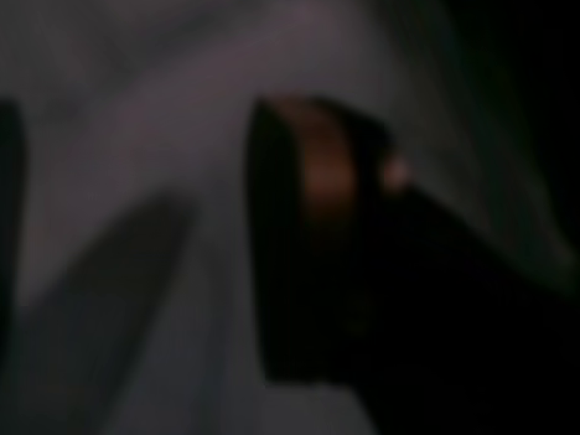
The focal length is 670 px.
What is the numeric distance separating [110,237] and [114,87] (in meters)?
0.029

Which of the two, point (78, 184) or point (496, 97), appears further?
point (496, 97)

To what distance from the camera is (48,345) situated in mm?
124

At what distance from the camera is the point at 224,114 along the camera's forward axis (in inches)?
5.30

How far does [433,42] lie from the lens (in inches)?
6.31

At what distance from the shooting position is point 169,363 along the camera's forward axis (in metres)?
0.140

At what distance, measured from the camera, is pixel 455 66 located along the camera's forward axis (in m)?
0.166

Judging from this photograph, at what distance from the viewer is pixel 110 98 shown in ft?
0.396

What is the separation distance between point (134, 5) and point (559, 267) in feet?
0.433

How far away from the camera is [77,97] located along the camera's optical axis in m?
0.117

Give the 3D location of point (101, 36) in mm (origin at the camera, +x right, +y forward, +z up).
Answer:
(-34, 117, 33)

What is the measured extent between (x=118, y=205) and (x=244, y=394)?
0.055 metres

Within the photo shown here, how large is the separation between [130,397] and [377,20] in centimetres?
9.6

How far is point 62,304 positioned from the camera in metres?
0.124

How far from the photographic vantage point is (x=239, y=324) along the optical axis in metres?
0.148

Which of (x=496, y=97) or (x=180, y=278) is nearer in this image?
(x=180, y=278)

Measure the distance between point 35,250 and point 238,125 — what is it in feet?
0.156

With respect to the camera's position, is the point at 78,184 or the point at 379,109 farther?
the point at 379,109

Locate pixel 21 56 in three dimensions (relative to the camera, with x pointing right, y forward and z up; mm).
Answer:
(-46, 110, 28)

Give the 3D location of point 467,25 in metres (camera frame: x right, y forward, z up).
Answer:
(0.040, 0.165, 0.044)
